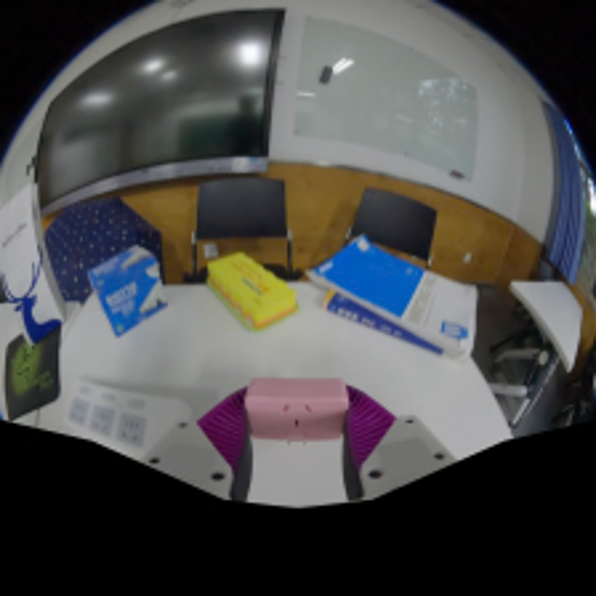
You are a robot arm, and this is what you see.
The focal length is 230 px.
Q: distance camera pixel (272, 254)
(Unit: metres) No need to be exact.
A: 1.49 m
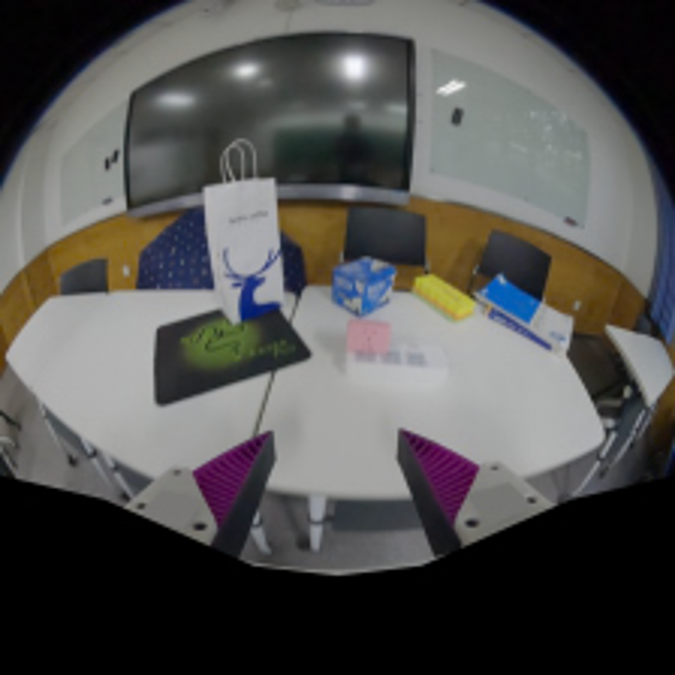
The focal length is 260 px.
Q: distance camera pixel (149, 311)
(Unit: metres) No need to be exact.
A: 0.56 m
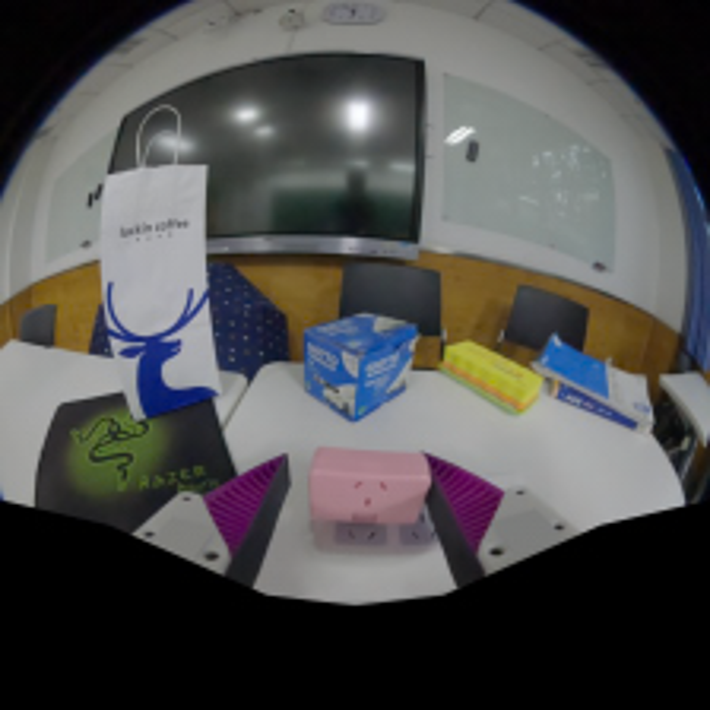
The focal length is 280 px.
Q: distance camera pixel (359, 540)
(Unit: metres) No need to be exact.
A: 0.15 m
